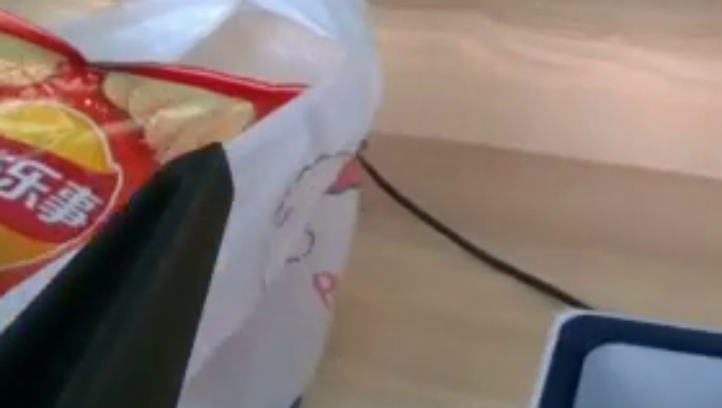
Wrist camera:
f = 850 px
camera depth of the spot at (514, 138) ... 48.7 cm.
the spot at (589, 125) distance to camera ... 46.2 cm.
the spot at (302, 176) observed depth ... 30.2 cm.
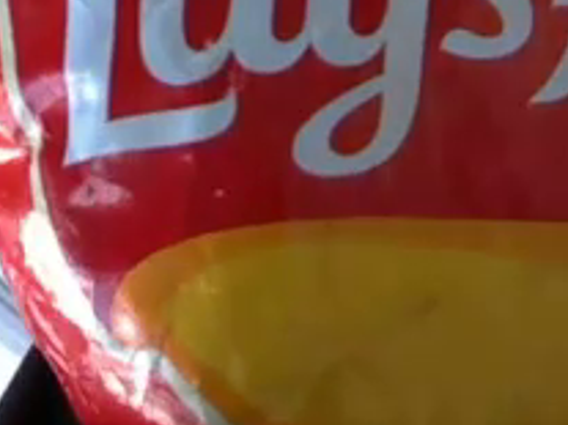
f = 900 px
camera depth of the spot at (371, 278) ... 6.7 cm.
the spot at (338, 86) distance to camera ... 6.4 cm.
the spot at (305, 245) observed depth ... 6.5 cm.
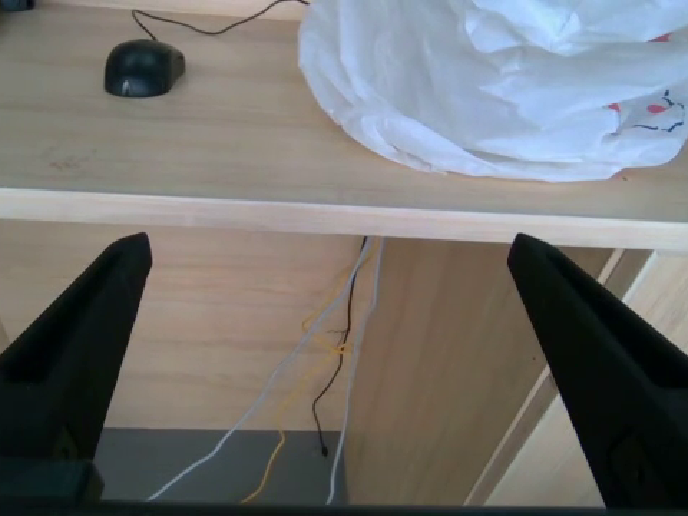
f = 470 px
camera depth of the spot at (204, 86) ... 34.0 cm.
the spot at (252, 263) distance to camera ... 75.1 cm.
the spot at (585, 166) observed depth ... 27.1 cm.
